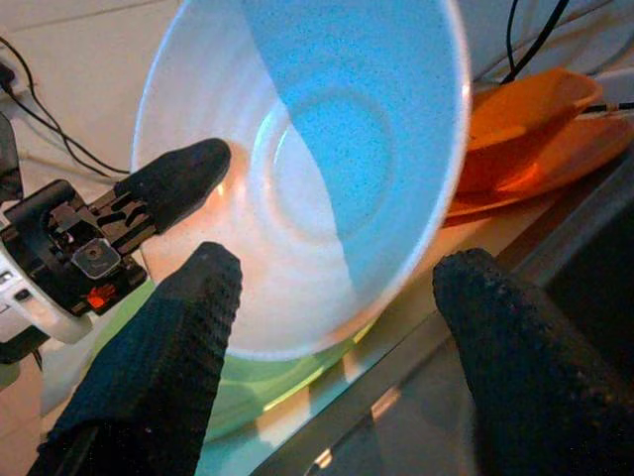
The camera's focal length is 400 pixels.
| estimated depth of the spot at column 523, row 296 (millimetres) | 72 |
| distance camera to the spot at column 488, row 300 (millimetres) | 77 |
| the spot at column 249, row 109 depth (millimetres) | 217 |
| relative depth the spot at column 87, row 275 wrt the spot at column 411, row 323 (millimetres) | -36 |
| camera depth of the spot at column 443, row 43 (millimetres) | 121 |
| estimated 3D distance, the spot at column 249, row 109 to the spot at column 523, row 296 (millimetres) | 180 |
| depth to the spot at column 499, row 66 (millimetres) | 440 |
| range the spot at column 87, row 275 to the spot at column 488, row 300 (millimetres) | 161 |
